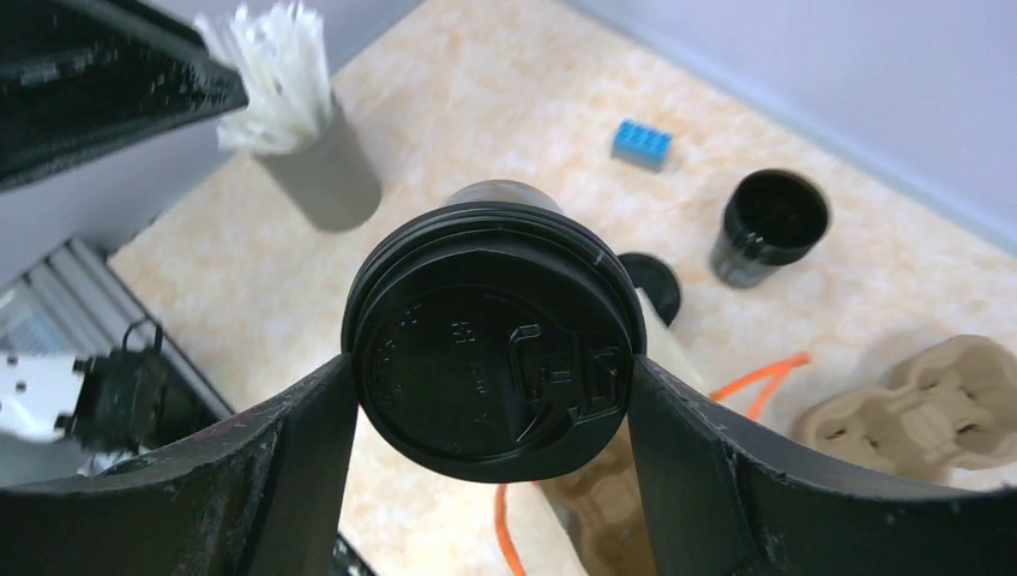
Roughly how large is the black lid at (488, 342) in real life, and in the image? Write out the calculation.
Actual span ≈ 8.1 cm
Opposite edges: (343, 342), (644, 342)
Apparent span = 644 − 343 = 301 px
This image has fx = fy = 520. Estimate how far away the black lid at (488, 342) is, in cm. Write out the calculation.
Distance = focal length × actual span / apparent span = 520 × 8.1 / 301 = 14.0 cm
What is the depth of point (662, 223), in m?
0.62
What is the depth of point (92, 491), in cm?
5.1
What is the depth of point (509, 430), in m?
0.15
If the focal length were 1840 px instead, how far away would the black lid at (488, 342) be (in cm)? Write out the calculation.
Distance = focal length × actual span / apparent span = 1840 × 8.1 / 301 = 49.5 cm
